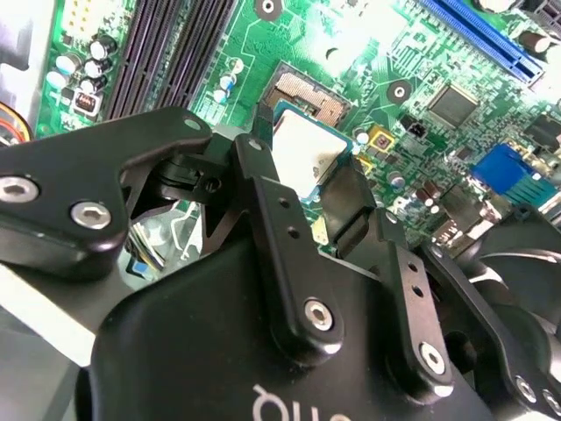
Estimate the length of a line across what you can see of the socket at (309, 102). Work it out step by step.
Real size ≈ 4.2 cm
Opposite edges: (269, 80), (341, 120)
Apparent size = √((341 − 269)² + (120 − 80)²) = 82 px
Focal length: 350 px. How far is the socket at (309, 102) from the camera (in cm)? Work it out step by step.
Depth = focal length × real size ÷ apparent size = 350 × 4.2 ÷ 82 = 17.9 cm
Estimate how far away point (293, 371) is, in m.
0.06
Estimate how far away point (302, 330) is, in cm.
6.2
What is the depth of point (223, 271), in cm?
7.4
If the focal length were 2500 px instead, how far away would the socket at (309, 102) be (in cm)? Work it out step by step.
Depth = focal length × real size ÷ apparent size = 2500 × 4.2 ÷ 82 = 128.0 cm
